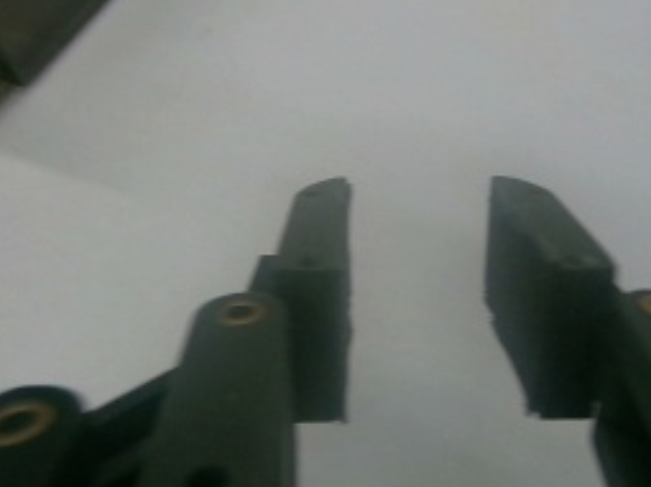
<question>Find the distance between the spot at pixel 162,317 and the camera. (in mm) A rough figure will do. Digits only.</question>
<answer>167</answer>
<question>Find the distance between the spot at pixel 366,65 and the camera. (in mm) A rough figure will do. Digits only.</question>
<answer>213</answer>
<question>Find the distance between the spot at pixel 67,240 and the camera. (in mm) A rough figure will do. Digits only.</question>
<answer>181</answer>
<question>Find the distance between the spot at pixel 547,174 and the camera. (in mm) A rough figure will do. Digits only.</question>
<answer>185</answer>
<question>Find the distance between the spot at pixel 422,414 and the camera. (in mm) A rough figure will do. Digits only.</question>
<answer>150</answer>
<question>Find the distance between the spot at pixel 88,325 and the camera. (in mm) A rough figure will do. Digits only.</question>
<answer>168</answer>
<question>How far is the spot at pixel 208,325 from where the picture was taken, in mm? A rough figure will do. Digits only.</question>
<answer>73</answer>
